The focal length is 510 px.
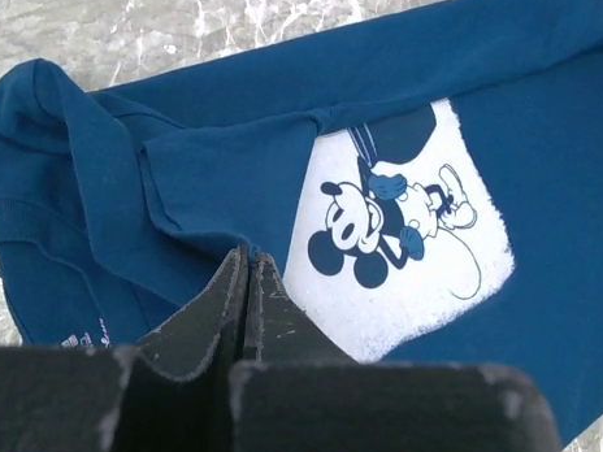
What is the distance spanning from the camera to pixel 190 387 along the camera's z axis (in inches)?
1.81

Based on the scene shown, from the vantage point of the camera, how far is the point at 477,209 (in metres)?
0.386

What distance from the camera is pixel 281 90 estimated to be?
33.4cm

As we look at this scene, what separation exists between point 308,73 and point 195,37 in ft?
0.259

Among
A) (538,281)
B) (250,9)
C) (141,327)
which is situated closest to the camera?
(141,327)

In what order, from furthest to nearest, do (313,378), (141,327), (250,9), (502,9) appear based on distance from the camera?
1. (502,9)
2. (250,9)
3. (141,327)
4. (313,378)

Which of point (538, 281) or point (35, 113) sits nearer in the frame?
point (35, 113)

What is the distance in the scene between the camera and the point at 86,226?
262mm

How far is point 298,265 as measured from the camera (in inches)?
12.61

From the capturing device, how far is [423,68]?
15.12 inches

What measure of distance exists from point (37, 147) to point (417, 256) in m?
0.248

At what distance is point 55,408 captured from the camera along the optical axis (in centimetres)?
3.1

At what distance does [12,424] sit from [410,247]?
0.339 m

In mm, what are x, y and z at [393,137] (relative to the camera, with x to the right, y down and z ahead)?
(66, -64, 367)

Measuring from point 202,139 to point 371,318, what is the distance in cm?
15.7

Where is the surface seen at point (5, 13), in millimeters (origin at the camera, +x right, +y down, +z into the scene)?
(-170, -122, 277)

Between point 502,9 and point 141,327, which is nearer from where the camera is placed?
point 141,327

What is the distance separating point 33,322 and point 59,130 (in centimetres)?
9.8

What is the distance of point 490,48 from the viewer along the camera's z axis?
1.355 ft

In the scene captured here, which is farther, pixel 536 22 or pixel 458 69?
pixel 536 22

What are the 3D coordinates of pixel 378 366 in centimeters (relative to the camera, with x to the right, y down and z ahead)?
(0.5, 0.9, 3.4)

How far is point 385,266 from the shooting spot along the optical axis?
0.345 m

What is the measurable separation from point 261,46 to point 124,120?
4.54 inches
